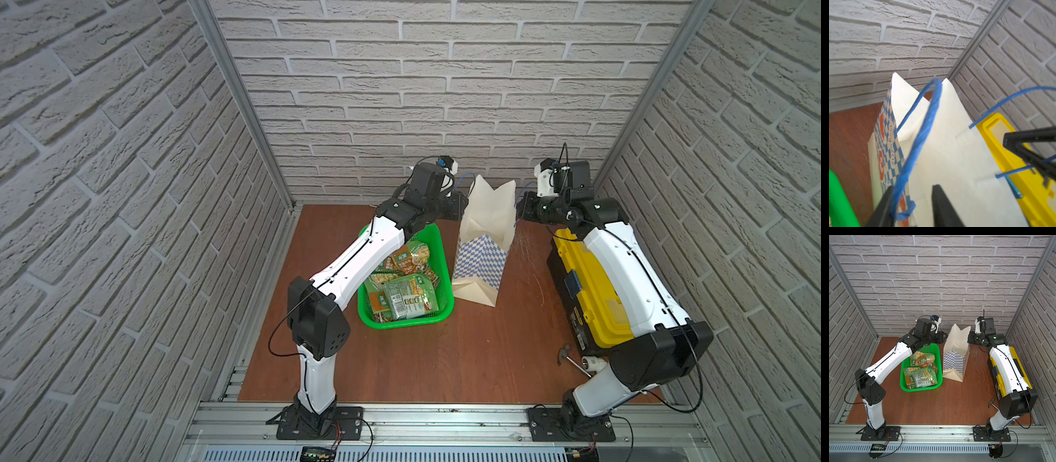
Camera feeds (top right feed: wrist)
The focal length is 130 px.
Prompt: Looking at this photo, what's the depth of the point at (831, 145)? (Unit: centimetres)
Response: about 30.0 centimetres

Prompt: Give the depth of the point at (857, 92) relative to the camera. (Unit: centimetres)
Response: about 39.0 centimetres

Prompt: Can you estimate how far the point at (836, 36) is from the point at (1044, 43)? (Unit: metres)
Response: about 0.595 metres

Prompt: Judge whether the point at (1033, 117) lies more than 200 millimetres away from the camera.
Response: yes

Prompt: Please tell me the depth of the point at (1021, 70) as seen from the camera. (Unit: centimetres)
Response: about 53.2 centimetres

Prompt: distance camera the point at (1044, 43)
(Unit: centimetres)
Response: about 48.0 centimetres

